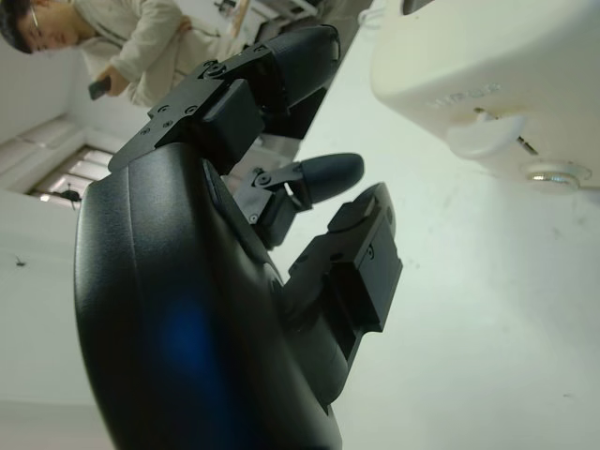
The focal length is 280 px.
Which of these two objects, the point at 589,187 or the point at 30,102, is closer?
the point at 589,187

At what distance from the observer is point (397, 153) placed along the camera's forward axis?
0.344 m

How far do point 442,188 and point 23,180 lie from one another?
435.5 cm

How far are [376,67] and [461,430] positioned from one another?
270mm

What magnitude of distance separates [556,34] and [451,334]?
0.220 m

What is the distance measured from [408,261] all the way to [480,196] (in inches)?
3.53

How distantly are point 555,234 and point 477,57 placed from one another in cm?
16.0

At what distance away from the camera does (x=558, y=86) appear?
0.382ft

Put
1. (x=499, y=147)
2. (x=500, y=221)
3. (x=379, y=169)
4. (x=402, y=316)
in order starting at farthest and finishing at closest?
(x=379, y=169) → (x=402, y=316) → (x=500, y=221) → (x=499, y=147)

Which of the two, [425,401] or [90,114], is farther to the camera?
[90,114]

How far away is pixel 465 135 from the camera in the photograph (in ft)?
0.502

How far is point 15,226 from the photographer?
8.283ft

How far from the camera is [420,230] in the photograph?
287 millimetres

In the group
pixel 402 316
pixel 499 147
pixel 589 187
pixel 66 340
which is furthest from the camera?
pixel 66 340

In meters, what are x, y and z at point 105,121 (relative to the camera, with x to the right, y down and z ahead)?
(-2.661, -1.363, 3.943)

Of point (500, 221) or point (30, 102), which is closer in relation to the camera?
point (500, 221)

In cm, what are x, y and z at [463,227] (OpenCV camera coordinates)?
(15.6, 0.9, 25.3)

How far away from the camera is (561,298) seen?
0.186m

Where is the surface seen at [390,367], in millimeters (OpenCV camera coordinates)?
(96, 147, 273)

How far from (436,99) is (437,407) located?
9.39 inches

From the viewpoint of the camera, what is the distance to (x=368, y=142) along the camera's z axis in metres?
0.395

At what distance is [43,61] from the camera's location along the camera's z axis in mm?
3152

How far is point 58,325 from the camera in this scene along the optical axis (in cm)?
213.0
